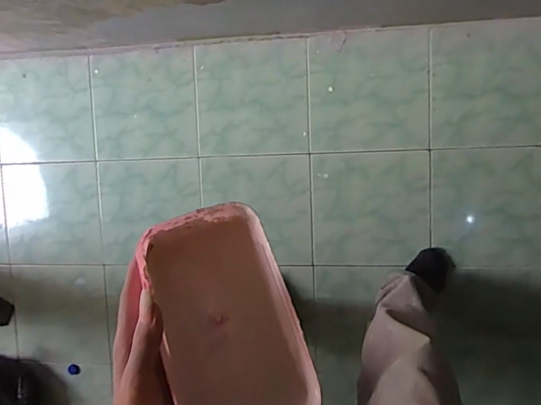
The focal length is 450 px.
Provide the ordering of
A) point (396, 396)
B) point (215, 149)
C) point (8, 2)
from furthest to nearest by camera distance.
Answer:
point (215, 149) → point (8, 2) → point (396, 396)

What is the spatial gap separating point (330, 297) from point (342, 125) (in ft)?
1.461

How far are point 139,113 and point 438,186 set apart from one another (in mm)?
800

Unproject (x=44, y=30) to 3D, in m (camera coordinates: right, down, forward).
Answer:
(-0.518, -0.396, 0.986)

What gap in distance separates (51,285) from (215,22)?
882 millimetres

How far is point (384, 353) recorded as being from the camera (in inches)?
33.32

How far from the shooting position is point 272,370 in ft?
1.366

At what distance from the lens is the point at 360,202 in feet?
3.836

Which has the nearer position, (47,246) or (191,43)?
(191,43)

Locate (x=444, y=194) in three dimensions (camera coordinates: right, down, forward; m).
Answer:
(0.435, -0.022, 1.146)

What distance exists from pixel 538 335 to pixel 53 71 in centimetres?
146.2

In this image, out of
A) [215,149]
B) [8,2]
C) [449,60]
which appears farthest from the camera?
[215,149]

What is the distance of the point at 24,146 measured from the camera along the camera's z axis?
1.263m

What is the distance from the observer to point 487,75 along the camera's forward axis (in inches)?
43.21

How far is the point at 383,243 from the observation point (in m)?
1.168

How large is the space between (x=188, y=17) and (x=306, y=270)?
2.343ft

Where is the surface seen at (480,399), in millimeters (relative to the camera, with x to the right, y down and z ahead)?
(535, 502, 1201)

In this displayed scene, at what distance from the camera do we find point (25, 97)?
123.0 cm

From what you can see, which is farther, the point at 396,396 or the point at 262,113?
the point at 262,113

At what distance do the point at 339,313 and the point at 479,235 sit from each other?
0.406 metres

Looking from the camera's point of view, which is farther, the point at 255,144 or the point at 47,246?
the point at 47,246

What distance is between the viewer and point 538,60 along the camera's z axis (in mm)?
1084

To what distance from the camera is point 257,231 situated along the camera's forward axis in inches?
15.52
